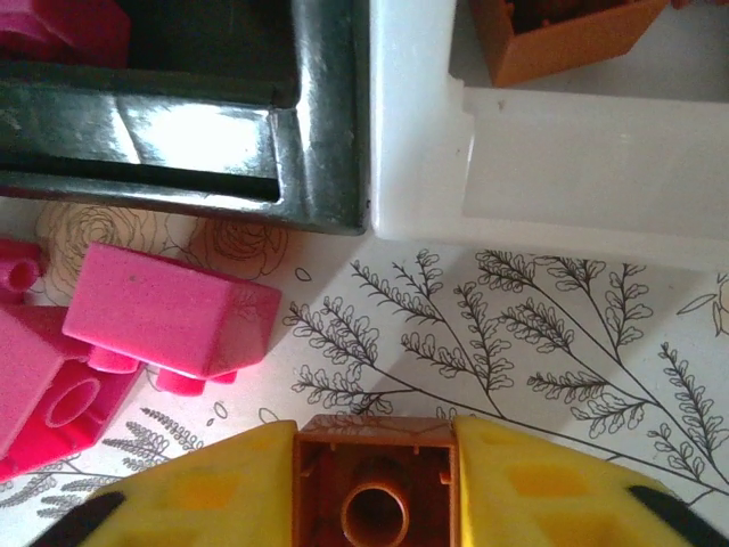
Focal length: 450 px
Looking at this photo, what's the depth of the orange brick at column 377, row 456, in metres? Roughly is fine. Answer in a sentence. Looking through the camera, the orange brick at column 377, row 456 is about 0.09 m away.
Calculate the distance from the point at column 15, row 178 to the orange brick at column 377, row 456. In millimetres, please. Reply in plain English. Straight-line distance, the point at column 15, row 178 to the orange brick at column 377, row 456: 94 mm.
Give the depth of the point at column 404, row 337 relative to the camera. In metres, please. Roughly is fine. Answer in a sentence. In camera coordinates, the point at column 404, row 337 has a depth of 0.11 m.
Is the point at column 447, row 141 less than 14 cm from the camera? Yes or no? Yes
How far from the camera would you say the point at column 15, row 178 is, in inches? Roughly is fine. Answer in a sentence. The distance from the camera to the point at column 15, row 178 is 4 in.
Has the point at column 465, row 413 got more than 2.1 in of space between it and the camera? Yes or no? Yes
